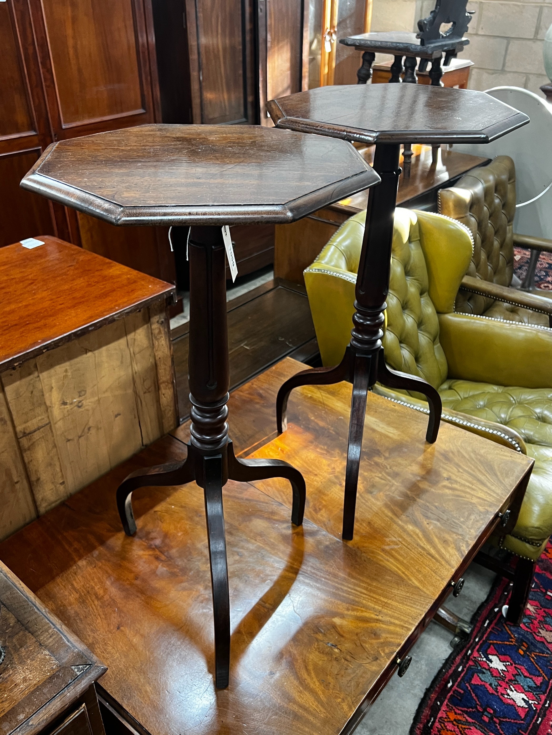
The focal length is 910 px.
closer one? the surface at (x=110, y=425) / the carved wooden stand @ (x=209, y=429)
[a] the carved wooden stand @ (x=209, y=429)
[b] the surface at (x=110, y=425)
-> a
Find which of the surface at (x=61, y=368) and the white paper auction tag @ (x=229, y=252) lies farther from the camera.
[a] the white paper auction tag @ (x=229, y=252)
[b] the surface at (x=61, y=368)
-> b
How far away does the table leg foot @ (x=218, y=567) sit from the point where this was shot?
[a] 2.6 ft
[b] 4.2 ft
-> b
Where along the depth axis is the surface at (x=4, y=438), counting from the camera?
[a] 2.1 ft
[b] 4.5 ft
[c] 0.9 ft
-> b
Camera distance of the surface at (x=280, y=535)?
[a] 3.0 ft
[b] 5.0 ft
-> b
